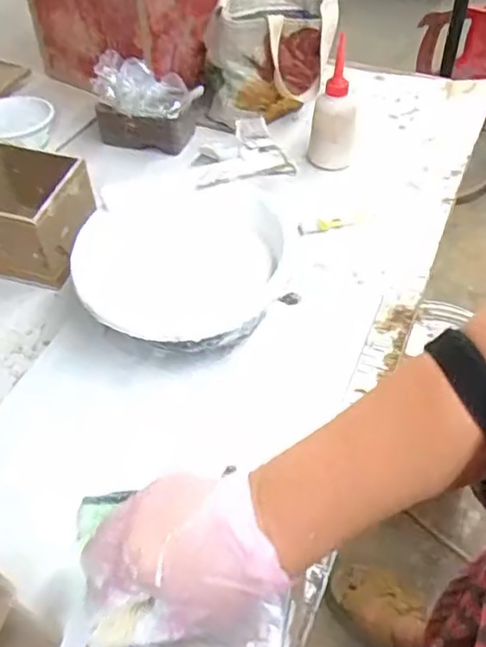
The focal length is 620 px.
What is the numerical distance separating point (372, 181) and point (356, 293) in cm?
21.2

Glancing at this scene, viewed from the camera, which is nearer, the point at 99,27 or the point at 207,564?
the point at 207,564

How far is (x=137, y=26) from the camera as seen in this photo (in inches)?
32.31

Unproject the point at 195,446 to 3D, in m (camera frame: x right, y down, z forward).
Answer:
(-0.044, 0.116, 0.604)

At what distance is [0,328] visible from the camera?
0.681m

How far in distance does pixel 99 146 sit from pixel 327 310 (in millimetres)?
451

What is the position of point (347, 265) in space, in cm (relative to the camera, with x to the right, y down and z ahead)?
(11.9, -6.6, 70.4)

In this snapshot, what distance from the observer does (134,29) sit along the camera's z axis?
0.828 m

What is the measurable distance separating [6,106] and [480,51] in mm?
2034

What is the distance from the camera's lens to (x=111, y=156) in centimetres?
87.9

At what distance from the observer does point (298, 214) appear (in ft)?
2.514

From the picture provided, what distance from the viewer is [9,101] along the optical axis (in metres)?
0.866

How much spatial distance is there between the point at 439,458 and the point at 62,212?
496 mm

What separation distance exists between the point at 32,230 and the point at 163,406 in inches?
8.86

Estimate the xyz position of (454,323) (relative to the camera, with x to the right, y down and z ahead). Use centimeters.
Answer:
(39.4, -0.2, 114.7)

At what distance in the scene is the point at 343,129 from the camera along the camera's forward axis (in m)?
0.809

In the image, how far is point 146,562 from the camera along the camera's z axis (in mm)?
313

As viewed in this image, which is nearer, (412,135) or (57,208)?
(57,208)

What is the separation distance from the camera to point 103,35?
87.8 centimetres

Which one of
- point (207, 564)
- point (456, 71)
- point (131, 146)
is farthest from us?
point (456, 71)

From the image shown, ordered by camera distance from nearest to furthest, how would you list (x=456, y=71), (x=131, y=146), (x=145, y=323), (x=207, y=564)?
(x=207, y=564)
(x=145, y=323)
(x=131, y=146)
(x=456, y=71)

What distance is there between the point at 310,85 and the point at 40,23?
16.99 inches

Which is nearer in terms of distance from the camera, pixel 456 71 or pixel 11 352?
pixel 11 352
